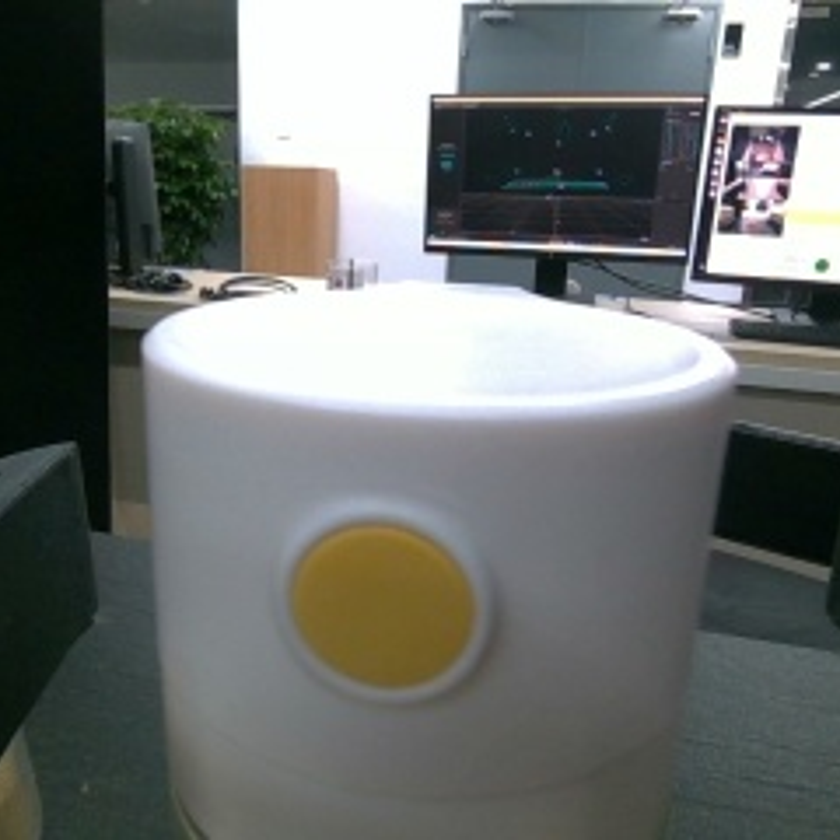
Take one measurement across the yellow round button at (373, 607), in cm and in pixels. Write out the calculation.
True size ≈ 1.4 cm
Endpoints: (292, 607), (474, 607)
Apparent size = 474 − 292 = 182 px
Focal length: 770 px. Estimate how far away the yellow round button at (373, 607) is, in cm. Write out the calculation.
Depth = focal length × true size / apparent size = 770 × 1.4 / 182 = 5.9 cm
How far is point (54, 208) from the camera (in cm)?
133.1
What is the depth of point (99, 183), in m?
1.347
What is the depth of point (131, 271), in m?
2.045
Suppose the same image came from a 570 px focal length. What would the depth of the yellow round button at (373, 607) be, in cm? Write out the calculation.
Depth = focal length × true size / apparent size = 570 × 1.4 / 182 = 4.4 cm
